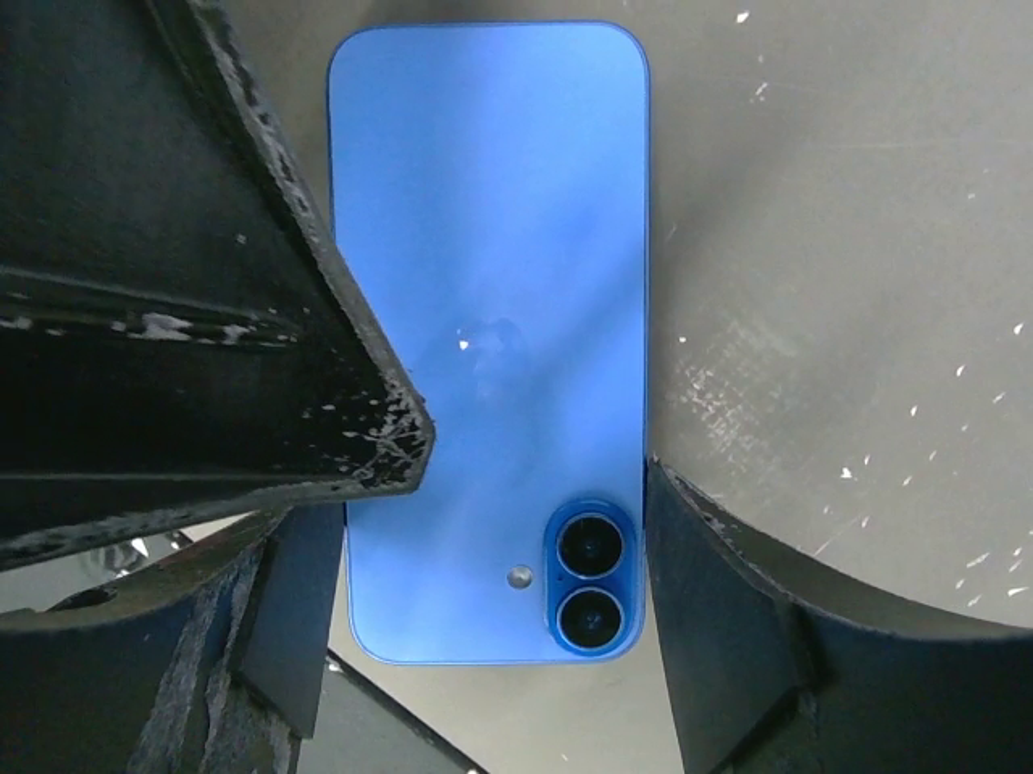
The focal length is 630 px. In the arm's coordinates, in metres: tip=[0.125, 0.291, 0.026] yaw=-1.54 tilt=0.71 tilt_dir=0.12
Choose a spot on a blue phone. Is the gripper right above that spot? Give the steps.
Blue phone: pixel (485, 291)
Where the gripper would land: (500, 478)
Offset right in the image ≈ -0.004 m
Offset up in the image ≈ 0.043 m
Image right, in the arm's axes = (cos(yaw), sin(yaw)) = (cos(-1.54), sin(-1.54)) = (0.031, -1.000)
Image up, in the arm's axes = (-sin(yaw), cos(yaw)) = (1.000, 0.031)
Move = offset right × image right + offset up × image up = -0.004 × (0.031, -1.000) + 0.043 × (1.000, 0.031) = (0.043, 0.005) m
Target = tip + move = (0.125, 0.291) + (0.043, 0.005) = (0.168, 0.296) m
Distance to move = √(0.043² + 0.005²) = 0.043 m
Lined up (within 0.02 m)? 0.043 ≥ 0.02, so no
